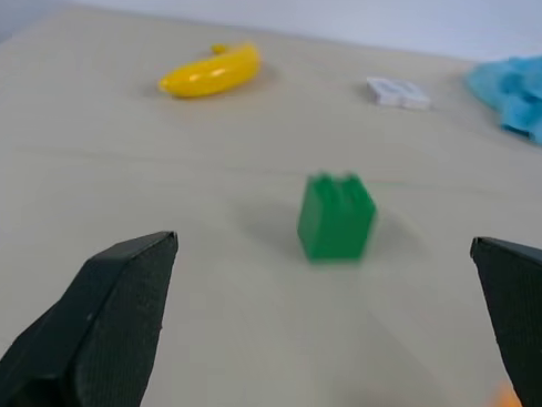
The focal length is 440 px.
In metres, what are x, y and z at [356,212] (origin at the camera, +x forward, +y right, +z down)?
(0.217, 0.043, 0.005)

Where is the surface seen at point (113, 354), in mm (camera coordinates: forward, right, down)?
(67, -24, 23)

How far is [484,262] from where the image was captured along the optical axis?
95mm

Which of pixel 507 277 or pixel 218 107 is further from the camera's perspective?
pixel 218 107

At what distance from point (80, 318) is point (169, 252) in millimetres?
35

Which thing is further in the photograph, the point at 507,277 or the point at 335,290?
the point at 335,290

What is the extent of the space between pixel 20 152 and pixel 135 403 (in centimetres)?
25.4

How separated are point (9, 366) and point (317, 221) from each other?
0.569 feet

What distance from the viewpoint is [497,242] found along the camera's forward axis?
0.304 ft

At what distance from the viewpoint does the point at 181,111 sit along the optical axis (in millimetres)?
362

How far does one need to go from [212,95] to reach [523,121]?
0.320 metres

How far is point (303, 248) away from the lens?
0.775 ft

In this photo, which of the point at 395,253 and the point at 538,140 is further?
the point at 538,140

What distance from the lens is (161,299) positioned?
9.0 cm

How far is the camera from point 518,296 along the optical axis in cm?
8.0

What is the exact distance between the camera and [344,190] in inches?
9.09

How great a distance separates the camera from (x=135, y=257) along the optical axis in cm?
7.9

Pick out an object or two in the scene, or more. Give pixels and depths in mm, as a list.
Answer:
- green cube (336, 216): 217 mm
